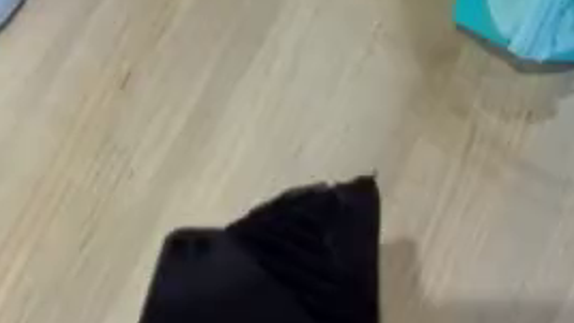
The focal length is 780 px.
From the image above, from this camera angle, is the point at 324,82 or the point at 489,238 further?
the point at 324,82

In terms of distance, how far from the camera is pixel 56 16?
0.425m

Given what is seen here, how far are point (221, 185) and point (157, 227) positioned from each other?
0.036 m

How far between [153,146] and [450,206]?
0.486 feet

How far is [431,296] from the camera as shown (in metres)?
0.340

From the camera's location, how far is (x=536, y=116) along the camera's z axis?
349 millimetres

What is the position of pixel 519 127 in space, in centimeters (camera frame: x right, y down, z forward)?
(10.7, -1.6, 35.0)

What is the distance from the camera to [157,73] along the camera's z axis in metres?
0.402

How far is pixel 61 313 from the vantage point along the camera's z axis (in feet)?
1.248

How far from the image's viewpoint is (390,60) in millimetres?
373

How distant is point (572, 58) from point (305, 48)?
5.08 inches

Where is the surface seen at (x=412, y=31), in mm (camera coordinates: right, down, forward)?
(61, -64, 374)

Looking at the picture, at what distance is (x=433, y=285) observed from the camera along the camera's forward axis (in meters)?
0.341

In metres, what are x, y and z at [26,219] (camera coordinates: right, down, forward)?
(-0.125, 0.028, 0.398)

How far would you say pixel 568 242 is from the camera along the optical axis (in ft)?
1.087

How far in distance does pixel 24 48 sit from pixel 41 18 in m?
0.018

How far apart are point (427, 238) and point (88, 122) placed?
17.9 cm

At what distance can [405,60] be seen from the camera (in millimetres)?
371
